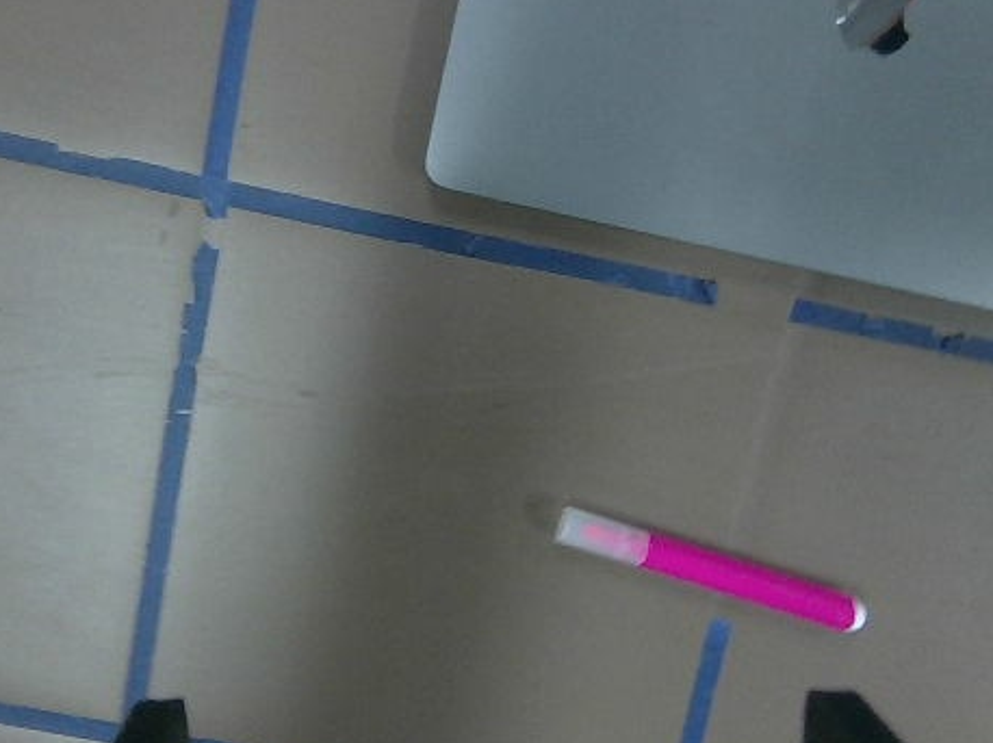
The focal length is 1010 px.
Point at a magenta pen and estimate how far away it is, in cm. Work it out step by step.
Pixel: (610, 538)
Edges: (559, 522), (865, 618)
Size in the image = √((865 − 559)² + (618 − 522)²) = 321 px
True size ≈ 13.8 cm
Distance = focal length × true size ÷ size in the image = 1010 × 13.8 ÷ 321 = 43.4 cm
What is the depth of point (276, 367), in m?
0.412
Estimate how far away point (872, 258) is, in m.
0.400
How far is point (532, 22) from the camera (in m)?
0.384
